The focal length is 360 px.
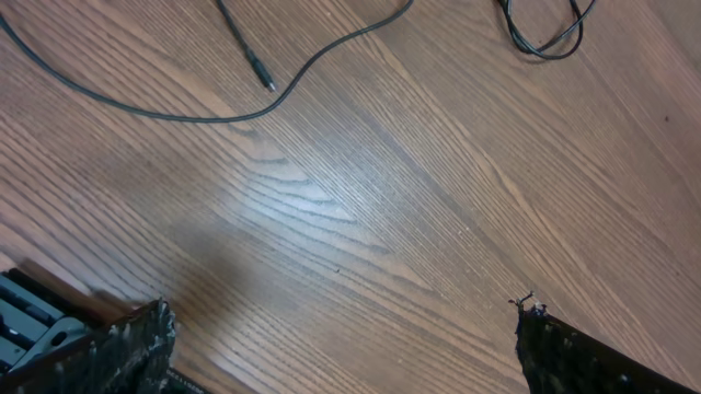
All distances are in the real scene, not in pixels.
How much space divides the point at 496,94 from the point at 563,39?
137 mm

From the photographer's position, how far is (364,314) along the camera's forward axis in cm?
36.4

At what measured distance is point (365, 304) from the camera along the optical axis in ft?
1.197

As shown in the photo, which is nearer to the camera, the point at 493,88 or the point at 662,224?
the point at 493,88

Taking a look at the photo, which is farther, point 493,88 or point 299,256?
point 493,88

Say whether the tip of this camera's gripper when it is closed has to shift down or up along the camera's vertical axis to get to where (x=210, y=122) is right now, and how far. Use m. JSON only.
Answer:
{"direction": "up", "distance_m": 0.102}

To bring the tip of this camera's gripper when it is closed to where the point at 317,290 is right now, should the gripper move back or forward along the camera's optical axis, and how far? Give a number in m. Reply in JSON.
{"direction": "forward", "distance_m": 0.253}

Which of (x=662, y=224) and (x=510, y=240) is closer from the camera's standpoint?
(x=510, y=240)

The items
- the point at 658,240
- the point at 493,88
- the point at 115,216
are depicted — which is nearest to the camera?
the point at 115,216

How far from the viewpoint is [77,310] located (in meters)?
0.263

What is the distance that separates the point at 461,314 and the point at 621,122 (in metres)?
0.358

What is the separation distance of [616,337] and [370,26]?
1.700 feet

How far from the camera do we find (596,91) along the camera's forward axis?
47.6cm

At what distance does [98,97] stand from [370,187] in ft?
0.825

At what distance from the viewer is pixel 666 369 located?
0.517 m

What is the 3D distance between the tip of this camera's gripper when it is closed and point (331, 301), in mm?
268

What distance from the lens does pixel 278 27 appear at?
13.34 inches

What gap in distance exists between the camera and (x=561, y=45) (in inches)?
17.97

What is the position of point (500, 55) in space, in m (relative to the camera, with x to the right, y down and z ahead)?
(0.178, -0.171, 0.424)

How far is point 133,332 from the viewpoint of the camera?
77 millimetres

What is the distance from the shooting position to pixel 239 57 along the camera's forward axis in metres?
0.327

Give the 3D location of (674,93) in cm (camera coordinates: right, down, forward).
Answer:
(48.5, -15.7, 52.9)

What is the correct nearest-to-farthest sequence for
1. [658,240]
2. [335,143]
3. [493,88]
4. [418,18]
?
[335,143], [418,18], [493,88], [658,240]

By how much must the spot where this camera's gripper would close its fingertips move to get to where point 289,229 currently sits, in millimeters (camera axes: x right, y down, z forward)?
(-58, -4, 245)

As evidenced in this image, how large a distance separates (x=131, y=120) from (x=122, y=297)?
0.148 metres

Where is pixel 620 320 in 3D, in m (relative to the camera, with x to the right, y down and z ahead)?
(0.372, 0.169, 0.487)
